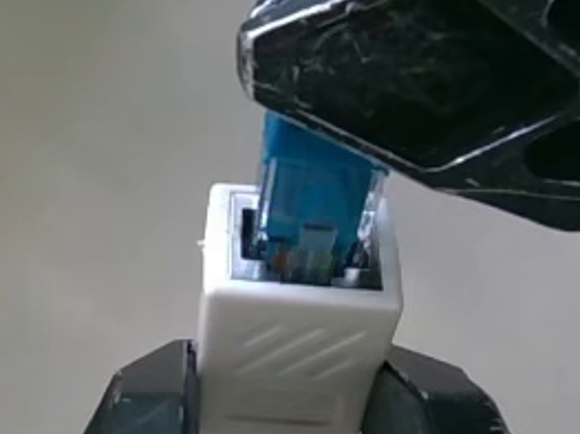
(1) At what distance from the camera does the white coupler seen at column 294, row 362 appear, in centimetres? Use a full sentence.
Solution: The estimated depth of the white coupler seen at column 294, row 362 from the camera is 9.0 cm.
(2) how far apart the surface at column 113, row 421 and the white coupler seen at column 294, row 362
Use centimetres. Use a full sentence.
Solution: The Euclidean distance from the surface at column 113, row 421 to the white coupler seen at column 294, row 362 measures 2.2 cm.
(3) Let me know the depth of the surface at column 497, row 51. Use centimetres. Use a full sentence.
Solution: From the lens, the surface at column 497, row 51 is about 6.6 cm away.
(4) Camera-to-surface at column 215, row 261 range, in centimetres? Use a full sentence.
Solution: Judging by eye, the surface at column 215, row 261 is 8.7 cm from the camera.
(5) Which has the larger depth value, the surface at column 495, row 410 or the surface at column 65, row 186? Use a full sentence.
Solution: As for the surface at column 495, row 410 and the surface at column 65, row 186, the farther away is the surface at column 65, row 186.
